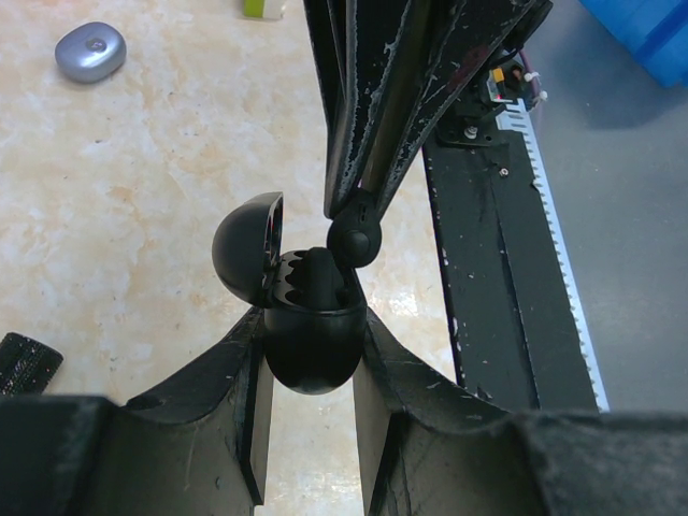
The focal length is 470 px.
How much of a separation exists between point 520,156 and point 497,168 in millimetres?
36

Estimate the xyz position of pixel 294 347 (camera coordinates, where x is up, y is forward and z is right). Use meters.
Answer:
(-0.019, 0.099, -0.011)

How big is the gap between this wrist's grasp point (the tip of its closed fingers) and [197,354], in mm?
221

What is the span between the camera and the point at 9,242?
33.6 centimetres

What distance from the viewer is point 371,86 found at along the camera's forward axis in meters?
0.11

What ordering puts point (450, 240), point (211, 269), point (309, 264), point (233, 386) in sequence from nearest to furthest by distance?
point (233, 386) < point (309, 264) < point (211, 269) < point (450, 240)

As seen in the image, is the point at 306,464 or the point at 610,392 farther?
the point at 610,392

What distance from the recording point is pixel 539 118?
53.2 centimetres

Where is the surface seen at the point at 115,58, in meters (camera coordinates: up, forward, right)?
(0.183, 0.409, -0.209)

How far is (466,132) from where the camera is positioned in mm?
484

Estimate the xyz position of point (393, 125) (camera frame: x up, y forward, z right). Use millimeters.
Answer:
(34, 121, 13)

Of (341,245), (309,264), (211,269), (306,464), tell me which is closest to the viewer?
(309,264)

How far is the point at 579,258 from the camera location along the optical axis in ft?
1.51

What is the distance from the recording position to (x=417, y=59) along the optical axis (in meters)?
0.11

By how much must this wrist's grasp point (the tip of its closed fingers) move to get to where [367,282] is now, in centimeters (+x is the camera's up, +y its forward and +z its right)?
(-0.1, 25.0, 2.9)

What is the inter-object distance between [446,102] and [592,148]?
0.49 m

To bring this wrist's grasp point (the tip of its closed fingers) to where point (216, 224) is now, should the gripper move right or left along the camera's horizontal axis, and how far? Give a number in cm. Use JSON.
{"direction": "left", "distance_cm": 9.7}

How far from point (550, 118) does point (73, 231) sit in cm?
50.1

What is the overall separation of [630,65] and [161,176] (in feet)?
1.94

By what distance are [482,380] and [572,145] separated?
297mm

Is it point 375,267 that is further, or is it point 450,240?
point 450,240

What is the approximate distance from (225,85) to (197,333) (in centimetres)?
25.0

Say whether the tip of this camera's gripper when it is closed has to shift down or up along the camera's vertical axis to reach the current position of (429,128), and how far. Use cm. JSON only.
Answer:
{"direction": "up", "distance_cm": 5.3}

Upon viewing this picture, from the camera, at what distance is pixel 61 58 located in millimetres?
390

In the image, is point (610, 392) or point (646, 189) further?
point (646, 189)

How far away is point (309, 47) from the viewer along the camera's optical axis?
49.8 centimetres

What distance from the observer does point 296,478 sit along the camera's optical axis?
32.3 centimetres
